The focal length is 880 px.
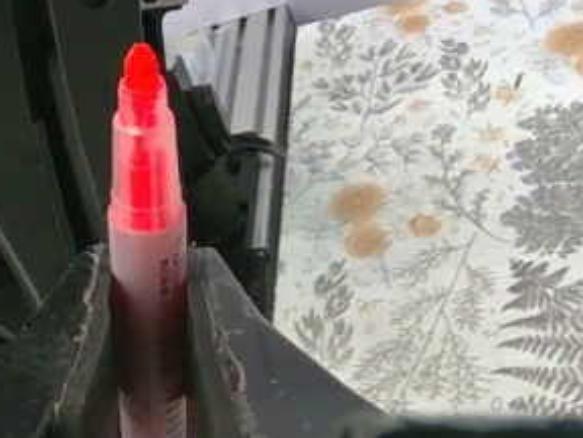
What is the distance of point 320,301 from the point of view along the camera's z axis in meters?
0.575

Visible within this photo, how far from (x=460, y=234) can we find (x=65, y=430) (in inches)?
20.61

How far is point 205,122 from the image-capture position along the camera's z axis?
57.5 centimetres

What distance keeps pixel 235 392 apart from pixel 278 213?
0.564 metres

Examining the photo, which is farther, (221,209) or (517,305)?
(221,209)

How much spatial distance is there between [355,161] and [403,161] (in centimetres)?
3.7

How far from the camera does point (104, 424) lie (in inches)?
4.61

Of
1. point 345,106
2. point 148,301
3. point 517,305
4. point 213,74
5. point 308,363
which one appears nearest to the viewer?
point 308,363

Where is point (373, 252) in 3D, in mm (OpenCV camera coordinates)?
(51, 21, 595)

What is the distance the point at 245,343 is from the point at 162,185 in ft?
0.086

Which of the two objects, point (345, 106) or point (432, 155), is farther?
point (345, 106)

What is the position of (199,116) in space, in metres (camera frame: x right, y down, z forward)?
(-0.061, -0.067, 0.566)

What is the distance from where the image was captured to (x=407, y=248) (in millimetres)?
588

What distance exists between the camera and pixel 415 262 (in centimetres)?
57.8

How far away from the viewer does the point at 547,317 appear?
0.521m

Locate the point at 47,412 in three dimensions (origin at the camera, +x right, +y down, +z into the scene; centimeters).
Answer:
(-2.2, 1.8, 7.9)

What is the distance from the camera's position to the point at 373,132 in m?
0.684

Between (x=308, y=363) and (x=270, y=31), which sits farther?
(x=270, y=31)

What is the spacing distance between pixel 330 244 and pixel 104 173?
43.5cm

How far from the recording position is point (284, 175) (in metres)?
0.677

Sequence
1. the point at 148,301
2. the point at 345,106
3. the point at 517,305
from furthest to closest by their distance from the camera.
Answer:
the point at 345,106 → the point at 517,305 → the point at 148,301

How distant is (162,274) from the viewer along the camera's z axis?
4.76 inches

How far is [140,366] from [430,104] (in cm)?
58.2
